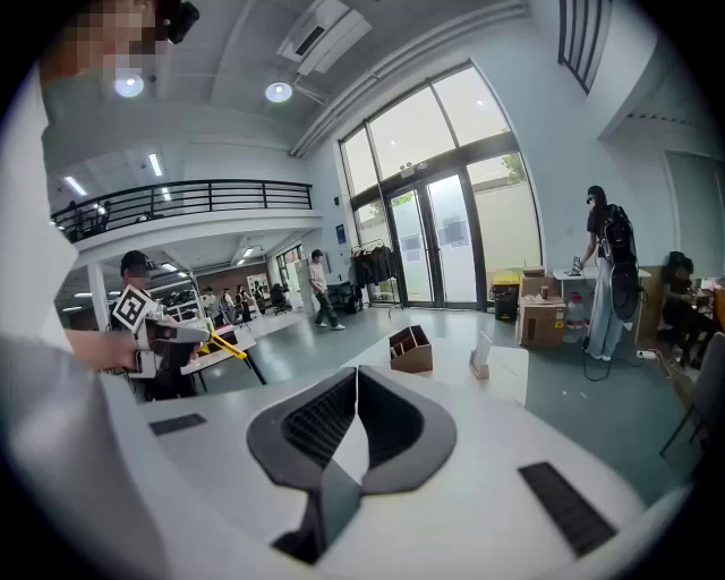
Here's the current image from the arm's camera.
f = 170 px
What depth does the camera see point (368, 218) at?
3.884 m.
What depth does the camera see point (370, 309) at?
4.053 m.
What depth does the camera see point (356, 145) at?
3.598 m.
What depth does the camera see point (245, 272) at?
5.886 m.
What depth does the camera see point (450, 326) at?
2.397 m.
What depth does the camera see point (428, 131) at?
2.369 m.
